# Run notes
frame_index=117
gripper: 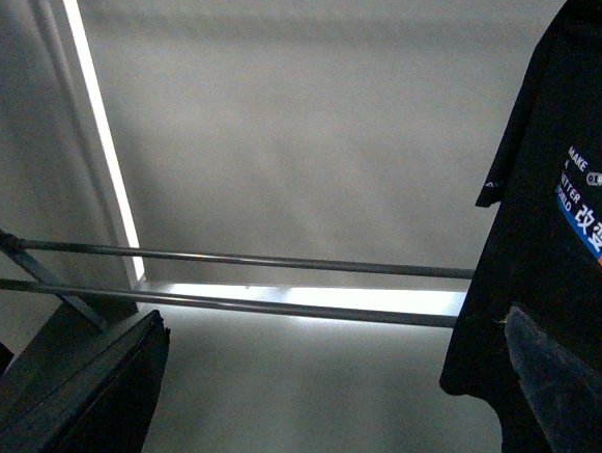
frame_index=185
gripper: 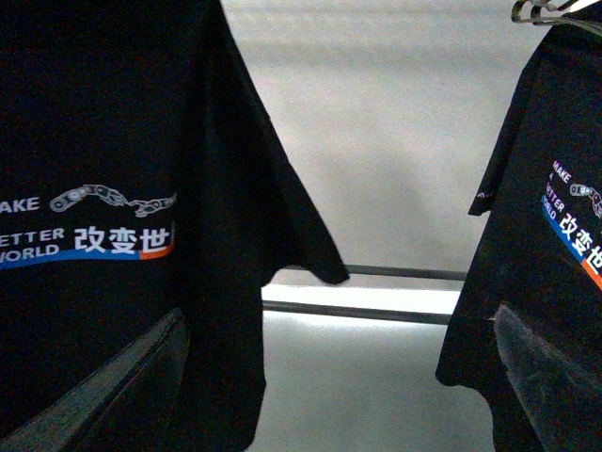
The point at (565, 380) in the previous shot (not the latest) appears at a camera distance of 81 millimeters.
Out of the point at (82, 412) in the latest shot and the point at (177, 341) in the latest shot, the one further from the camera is the point at (177, 341) in the latest shot.
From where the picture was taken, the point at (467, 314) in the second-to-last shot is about 796 millimeters away.
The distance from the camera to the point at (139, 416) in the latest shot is 77 millimeters.
